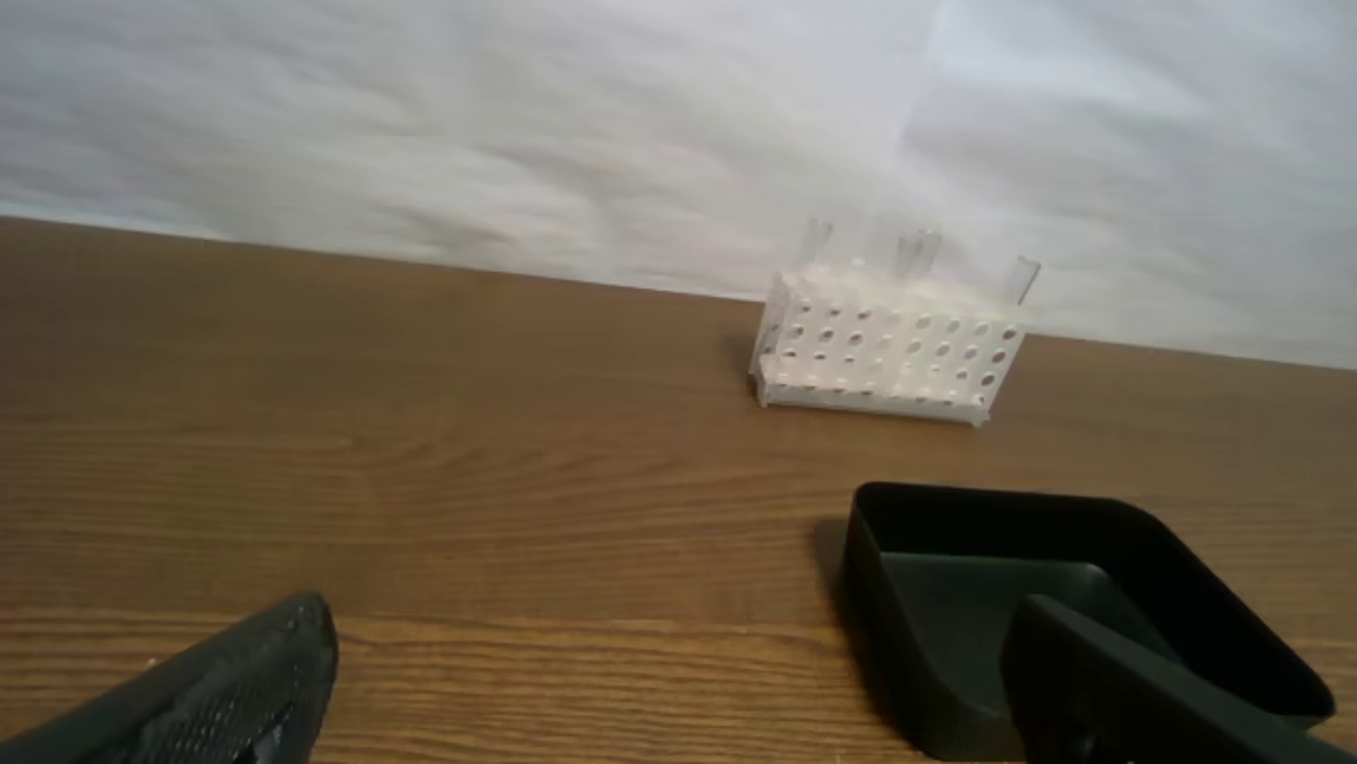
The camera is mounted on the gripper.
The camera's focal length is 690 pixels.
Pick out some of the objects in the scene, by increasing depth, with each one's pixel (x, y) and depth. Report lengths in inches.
- black plastic tray: [940, 576], 14.5 in
- white perforated basket: [827, 338], 18.7 in

